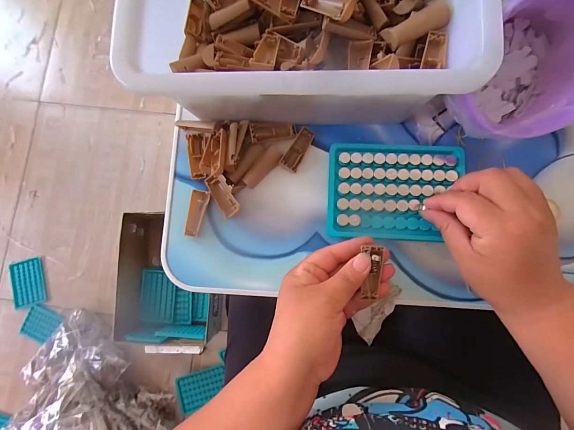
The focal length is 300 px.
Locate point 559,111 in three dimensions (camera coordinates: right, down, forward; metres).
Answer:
(0.232, -0.088, 0.255)

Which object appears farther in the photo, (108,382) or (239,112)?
(108,382)

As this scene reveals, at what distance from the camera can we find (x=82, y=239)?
89.3 centimetres

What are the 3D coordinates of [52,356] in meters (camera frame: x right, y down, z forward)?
(-0.620, 0.374, 0.790)

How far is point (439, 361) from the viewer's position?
36.3 cm

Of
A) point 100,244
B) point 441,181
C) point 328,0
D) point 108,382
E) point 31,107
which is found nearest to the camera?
point 328,0

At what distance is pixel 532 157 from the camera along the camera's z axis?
32.0cm

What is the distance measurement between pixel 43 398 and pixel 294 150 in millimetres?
800

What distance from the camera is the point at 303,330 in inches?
8.91

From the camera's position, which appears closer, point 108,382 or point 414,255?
point 414,255

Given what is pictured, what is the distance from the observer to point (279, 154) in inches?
12.58

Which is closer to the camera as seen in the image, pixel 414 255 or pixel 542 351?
pixel 542 351

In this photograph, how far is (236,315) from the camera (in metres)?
0.41

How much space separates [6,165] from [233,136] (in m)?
1.08

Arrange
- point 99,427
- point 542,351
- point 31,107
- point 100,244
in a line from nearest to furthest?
point 542,351
point 99,427
point 100,244
point 31,107

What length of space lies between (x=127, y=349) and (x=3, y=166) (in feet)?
2.41

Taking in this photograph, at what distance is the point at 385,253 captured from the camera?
0.27 meters

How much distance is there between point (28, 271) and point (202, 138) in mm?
898

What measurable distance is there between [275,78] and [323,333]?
0.19 m

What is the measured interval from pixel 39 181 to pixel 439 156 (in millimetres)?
1148

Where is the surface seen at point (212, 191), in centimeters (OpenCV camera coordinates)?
(-8.1, -2.6, 32.2)

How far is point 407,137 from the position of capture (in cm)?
32.6

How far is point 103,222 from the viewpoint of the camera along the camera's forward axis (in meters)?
0.89
